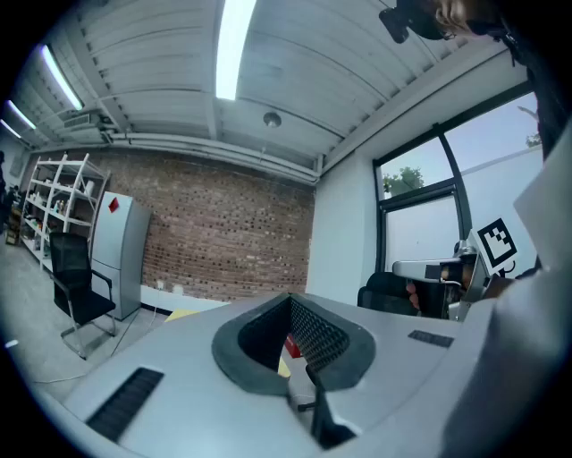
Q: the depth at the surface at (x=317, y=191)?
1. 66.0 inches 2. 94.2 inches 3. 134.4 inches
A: 2
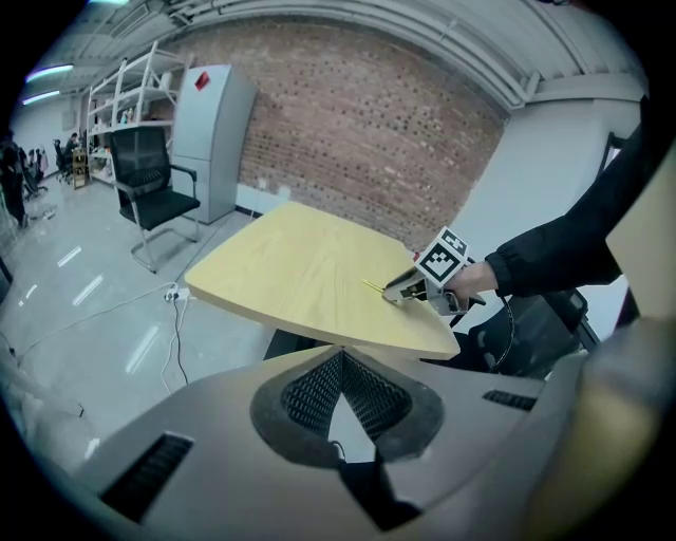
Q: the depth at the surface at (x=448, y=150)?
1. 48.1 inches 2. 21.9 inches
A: 1
